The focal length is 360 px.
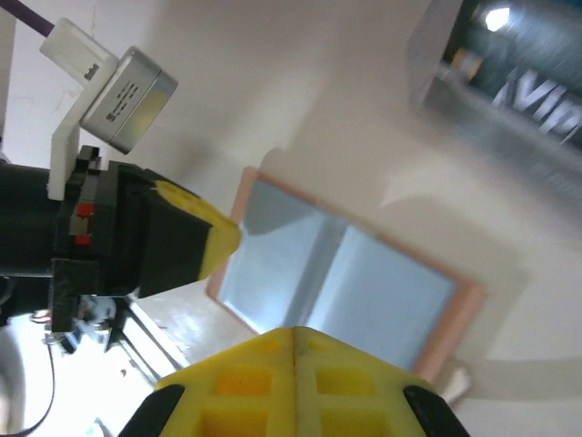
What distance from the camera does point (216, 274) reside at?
0.891ft

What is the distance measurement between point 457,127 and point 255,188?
130 mm

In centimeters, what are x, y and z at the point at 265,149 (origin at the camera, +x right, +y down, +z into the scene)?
(-1.6, -4.6, 23.9)

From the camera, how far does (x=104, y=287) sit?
0.192m

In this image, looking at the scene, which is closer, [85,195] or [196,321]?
[85,195]

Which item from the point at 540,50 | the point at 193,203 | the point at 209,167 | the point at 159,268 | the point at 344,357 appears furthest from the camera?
the point at 209,167

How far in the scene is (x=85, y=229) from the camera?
15.4 centimetres

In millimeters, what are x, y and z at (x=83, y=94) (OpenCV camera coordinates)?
(-88, -53, 151)

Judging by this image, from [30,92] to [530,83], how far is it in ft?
1.739

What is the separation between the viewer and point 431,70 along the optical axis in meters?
0.159

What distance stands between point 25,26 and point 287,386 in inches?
22.43

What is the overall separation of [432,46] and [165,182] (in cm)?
16.4

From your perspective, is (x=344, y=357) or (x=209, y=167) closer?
(x=344, y=357)

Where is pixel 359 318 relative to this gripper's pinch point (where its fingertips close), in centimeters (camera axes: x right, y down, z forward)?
(3.7, 2.1, 10.3)

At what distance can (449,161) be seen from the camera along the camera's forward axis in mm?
175

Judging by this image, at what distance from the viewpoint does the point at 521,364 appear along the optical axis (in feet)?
0.531

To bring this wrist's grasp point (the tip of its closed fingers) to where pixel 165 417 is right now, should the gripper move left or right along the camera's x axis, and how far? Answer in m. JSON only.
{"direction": "left", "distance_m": 0.020}

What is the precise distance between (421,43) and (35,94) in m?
0.472

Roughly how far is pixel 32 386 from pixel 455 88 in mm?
624

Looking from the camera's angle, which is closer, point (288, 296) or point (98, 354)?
point (288, 296)

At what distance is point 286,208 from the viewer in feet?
0.754

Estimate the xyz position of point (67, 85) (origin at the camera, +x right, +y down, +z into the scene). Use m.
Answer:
(-0.244, -0.147, 0.389)

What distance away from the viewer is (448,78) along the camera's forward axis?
15.3 cm

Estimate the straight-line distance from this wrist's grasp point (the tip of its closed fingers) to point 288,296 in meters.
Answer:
0.133

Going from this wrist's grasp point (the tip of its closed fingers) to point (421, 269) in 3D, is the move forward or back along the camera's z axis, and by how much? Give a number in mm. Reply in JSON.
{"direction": "forward", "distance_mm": 86}

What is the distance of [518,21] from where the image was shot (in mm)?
122

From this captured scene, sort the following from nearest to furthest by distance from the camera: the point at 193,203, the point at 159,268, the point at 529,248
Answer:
the point at 529,248 < the point at 159,268 < the point at 193,203
